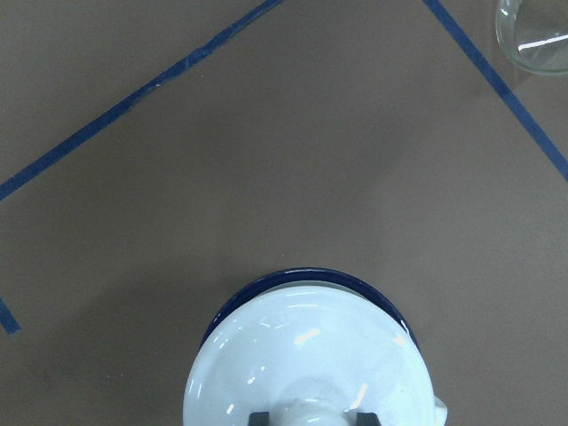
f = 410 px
distance camera to point (234, 224)	29.7 cm
distance camera to point (101, 377)	29.0 cm
distance camera to point (381, 240)	29.6 cm
distance camera to point (339, 83)	30.6 cm
distance camera to point (264, 183)	30.0 cm
distance camera to point (51, 133)	30.4 cm
d(point (234, 224), point (264, 183))	3.7 cm
